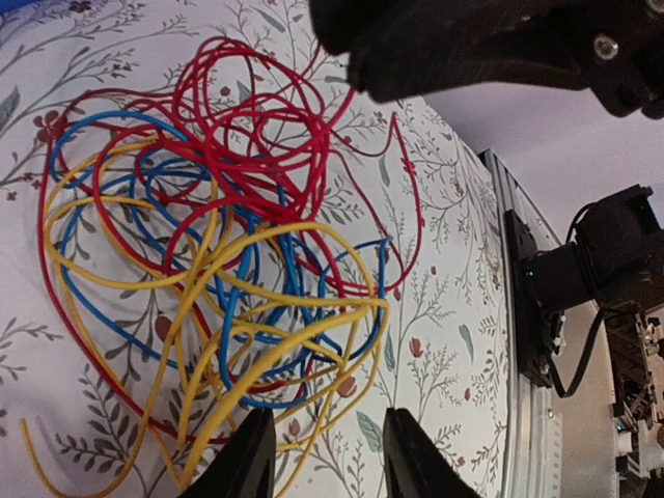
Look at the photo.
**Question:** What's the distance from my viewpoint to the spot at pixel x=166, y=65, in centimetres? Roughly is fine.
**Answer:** 15

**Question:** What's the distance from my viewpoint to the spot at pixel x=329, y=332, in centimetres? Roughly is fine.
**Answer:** 15

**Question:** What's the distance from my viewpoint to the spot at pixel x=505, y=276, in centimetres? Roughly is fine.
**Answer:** 31

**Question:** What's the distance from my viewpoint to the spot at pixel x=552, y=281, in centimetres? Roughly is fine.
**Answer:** 29

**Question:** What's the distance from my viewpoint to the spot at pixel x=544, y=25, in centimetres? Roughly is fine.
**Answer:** 6

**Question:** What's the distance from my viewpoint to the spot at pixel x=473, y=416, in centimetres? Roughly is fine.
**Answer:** 20

